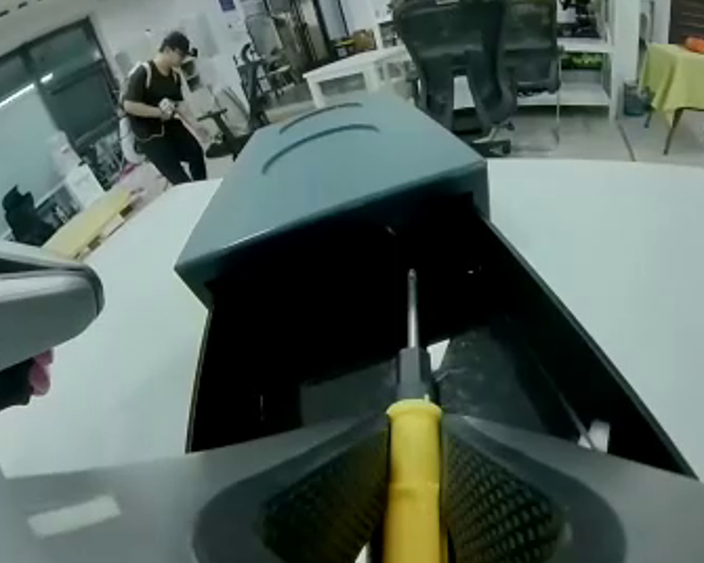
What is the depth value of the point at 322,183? About 15.3 cm
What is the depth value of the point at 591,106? About 207.8 cm
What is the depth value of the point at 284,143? About 23.4 cm
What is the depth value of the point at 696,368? About 8.9 cm
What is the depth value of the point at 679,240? About 13.4 cm
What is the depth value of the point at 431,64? About 127.8 cm
